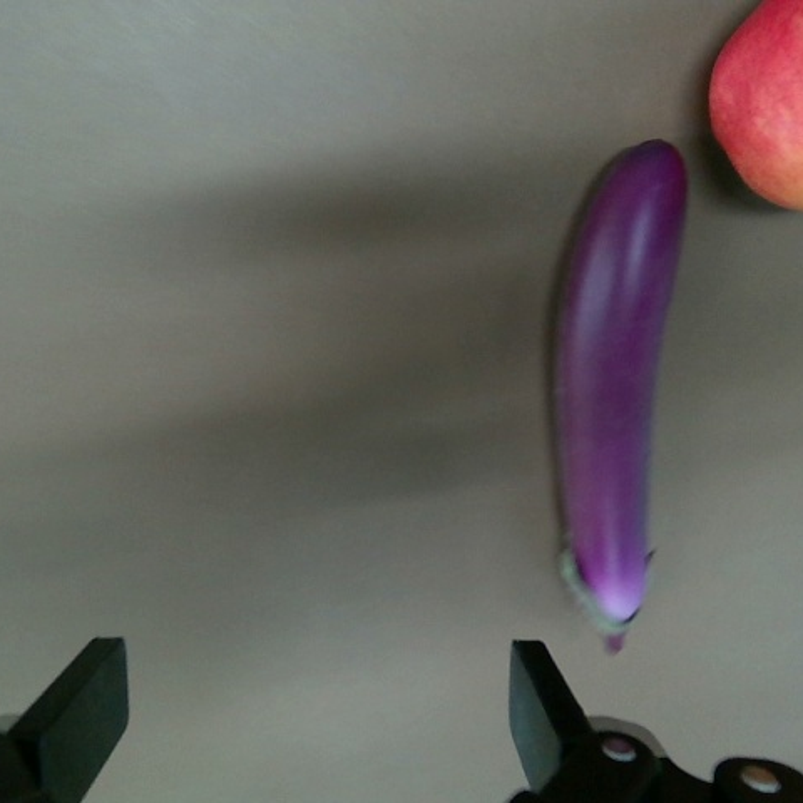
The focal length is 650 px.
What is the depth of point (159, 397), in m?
0.27
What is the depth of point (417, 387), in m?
0.28
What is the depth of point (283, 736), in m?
0.36
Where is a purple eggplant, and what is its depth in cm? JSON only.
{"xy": [626, 255], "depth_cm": 22.8}
